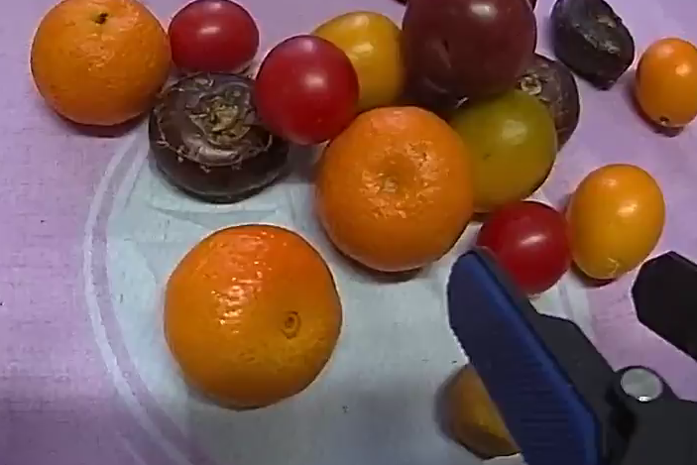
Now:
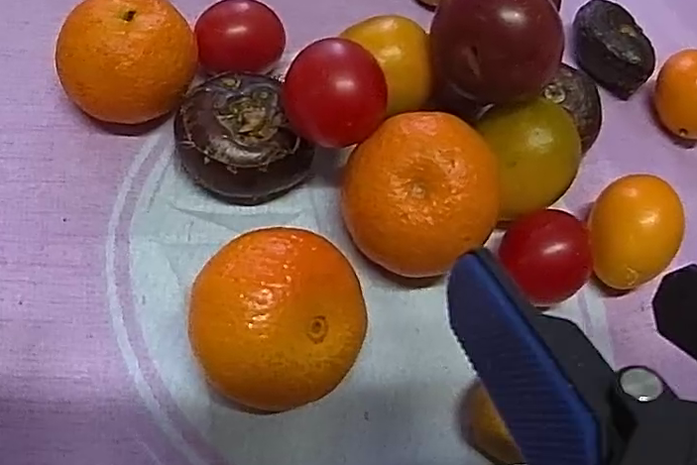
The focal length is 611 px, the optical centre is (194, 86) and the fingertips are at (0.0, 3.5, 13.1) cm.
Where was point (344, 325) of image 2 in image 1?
[318, 320]
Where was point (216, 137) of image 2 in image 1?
[189, 136]
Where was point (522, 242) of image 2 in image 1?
[499, 234]
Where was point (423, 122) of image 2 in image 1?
[395, 116]
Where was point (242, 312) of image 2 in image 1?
[214, 309]
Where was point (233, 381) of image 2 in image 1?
[209, 377]
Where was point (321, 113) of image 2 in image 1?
[292, 110]
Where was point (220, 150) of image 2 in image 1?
[193, 149]
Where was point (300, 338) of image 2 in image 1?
[273, 333]
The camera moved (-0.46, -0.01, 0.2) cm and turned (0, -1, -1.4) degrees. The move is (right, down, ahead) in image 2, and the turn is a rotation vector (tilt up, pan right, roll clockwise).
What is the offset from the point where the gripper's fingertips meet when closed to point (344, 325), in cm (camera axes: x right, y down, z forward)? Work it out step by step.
Match in image 1: (318, 320)
Lens distortion: too large to triangulate
Estimated depth: about 12.7 cm
Right of the camera: about 3.4 cm
Down from the camera: about 5.4 cm
Offset = (right, down, depth) - fingertips = (3.4, 5.4, 12.7) - (0.0, 3.5, 13.1) = (3.4, 1.9, -0.4) cm
Between the fingers? maybe
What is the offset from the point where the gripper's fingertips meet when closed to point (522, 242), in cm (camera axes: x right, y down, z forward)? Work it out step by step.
Match in image 1: (499, 234)
Lens distortion: too large to triangulate
Estimated depth: about 15.1 cm
Right of the camera: about 9.3 cm
Down from the camera: about 4.4 cm
Offset = (right, down, depth) - fingertips = (9.3, 4.4, 15.1) - (0.0, 3.5, 13.1) = (9.3, 0.9, 2.0) cm
Between the fingers? no
